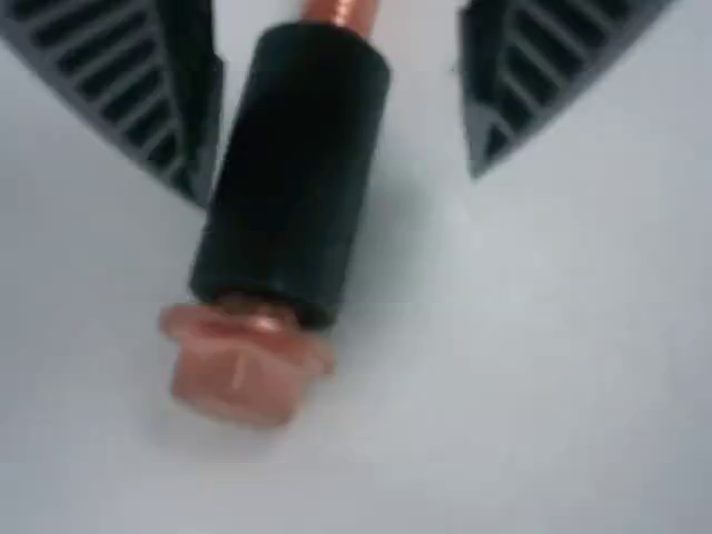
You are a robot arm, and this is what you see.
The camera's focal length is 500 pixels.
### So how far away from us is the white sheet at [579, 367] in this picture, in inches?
5.9

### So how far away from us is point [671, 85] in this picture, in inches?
5.1

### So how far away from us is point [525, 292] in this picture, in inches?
5.8

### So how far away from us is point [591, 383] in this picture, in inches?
6.0

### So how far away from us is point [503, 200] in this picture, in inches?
5.5

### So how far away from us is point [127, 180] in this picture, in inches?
5.8

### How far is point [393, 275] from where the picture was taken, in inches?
5.8

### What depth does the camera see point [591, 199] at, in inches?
5.5

